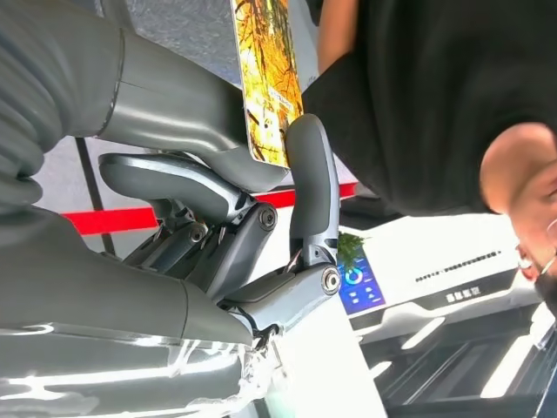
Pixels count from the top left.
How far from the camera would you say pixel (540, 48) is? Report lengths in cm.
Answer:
Roughly 51.8 centimeters from the viewpoint.
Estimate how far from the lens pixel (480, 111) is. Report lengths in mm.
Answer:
537 millimeters, roughly.
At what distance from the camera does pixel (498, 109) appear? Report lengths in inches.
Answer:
It's roughly 20.7 inches from the lens.
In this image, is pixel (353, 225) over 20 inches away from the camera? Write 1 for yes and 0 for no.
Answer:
1
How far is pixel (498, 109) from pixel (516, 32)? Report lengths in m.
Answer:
Straight line: 0.113 meters.
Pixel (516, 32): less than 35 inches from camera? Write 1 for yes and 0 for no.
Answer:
1
